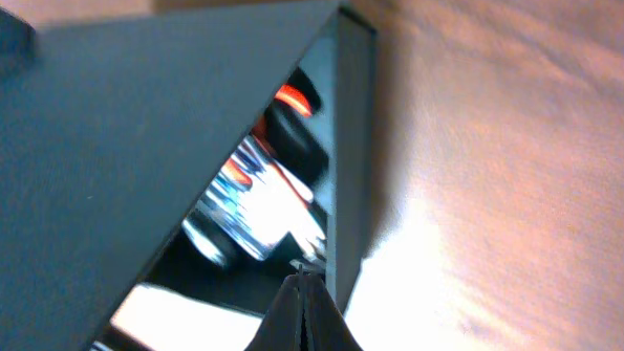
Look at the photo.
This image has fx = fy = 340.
[INFO] nearer of the spot at pixel (580, 15) and the spot at pixel (375, 240): the spot at pixel (580, 15)
[INFO] point-to-point distance the spot at pixel (167, 5)–the spot at pixel (520, 35): 0.267 m
[INFO] distance from camera to the spot at pixel (167, 5): 0.281 m
[INFO] the spot at pixel (471, 271) vs the spot at pixel (520, 35) closest: the spot at pixel (520, 35)
[INFO] estimated depth of the spot at pixel (403, 330): 0.280 m
[INFO] the spot at pixel (567, 324) distance from lens: 0.244 m
[INFO] distance the spot at pixel (580, 15) to the spot at pixel (403, 330): 0.250 m
